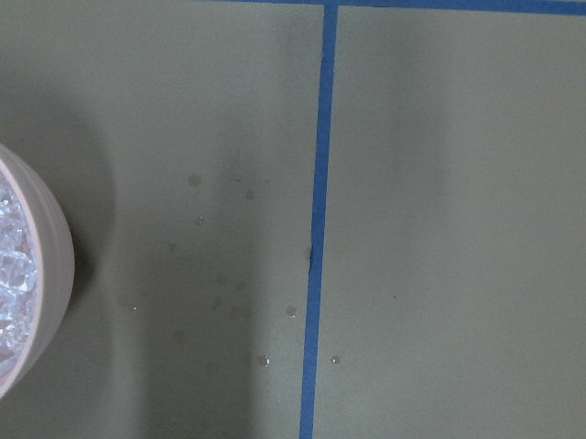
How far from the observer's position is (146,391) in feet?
1.064

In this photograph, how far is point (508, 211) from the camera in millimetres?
316

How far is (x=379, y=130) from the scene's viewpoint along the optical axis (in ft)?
1.041

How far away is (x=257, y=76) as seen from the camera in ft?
1.046

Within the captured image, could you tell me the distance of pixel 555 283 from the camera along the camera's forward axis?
12.42 inches

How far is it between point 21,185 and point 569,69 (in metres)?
0.375

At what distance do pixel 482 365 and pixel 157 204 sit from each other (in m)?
0.274

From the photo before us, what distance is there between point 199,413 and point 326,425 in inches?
3.84

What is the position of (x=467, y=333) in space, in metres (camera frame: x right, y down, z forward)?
(0.130, 0.087, 0.318)

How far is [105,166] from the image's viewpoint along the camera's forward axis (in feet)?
1.060

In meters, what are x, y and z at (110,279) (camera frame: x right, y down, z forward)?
(-0.141, 0.047, 0.324)

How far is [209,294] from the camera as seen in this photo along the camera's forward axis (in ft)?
1.058

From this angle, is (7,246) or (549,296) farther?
(549,296)

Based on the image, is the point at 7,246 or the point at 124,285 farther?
the point at 124,285

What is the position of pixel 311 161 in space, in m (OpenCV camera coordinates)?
(0.013, -0.043, 0.319)

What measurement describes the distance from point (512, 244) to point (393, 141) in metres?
0.118

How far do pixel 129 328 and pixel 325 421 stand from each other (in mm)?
165

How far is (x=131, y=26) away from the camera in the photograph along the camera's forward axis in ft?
1.052

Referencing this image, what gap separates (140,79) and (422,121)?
0.215m

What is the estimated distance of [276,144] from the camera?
0.320m
